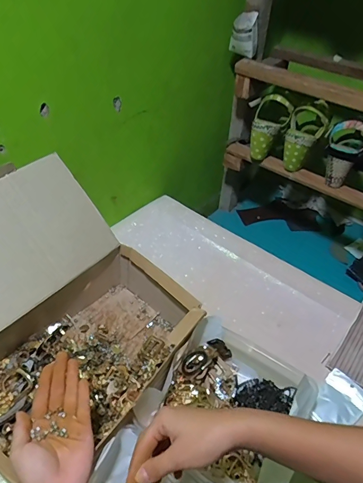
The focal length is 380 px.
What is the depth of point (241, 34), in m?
0.782
